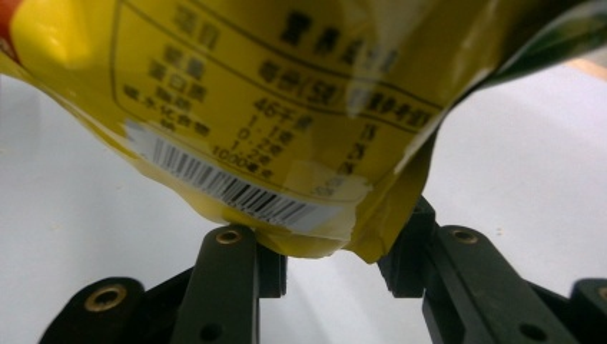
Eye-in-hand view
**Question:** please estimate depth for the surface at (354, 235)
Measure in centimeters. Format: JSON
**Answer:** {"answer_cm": 7.0}

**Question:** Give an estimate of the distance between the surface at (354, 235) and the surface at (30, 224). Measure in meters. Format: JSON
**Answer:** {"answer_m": 0.206}

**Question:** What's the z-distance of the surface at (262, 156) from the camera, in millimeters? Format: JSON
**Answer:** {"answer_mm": 51}

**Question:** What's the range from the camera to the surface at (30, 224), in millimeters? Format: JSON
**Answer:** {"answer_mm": 182}

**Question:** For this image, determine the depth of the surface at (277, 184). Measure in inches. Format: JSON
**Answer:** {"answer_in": 2.2}

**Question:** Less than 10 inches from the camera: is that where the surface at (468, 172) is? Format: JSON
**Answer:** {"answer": true}

